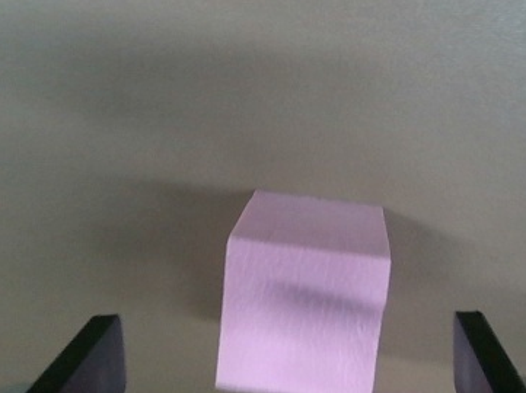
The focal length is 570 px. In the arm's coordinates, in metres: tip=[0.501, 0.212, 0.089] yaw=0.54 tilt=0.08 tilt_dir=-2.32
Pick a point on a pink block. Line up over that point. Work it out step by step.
Pink block: pixel (309, 262)
Where the gripper would land: (301, 277)
Gap right in the image ≈ 0.002 m
Gap up in the image ≈ 0.006 m
Image right, in the arm's axes = (cos(yaw), sin(yaw)) = (cos(0.54), sin(0.54)) = (0.858, 0.514)
Image up, in the arm's axes = (-sin(yaw), cos(yaw)) = (-0.514, 0.858)
Move = gap right × image right + gap up × image up = 0.002 × (0.858, 0.514) + 0.006 × (-0.514, 0.858) = (-0.001, 0.006) m
New position = tip + move = (0.501, 0.212) + (-0.001, 0.006) = (0.500, 0.218) m
Length of the move = √((-0.001)² + 0.006²) = 0.006 m
Lined up before the move (within 0.02 m)? 0.006 < 0.02, so yes
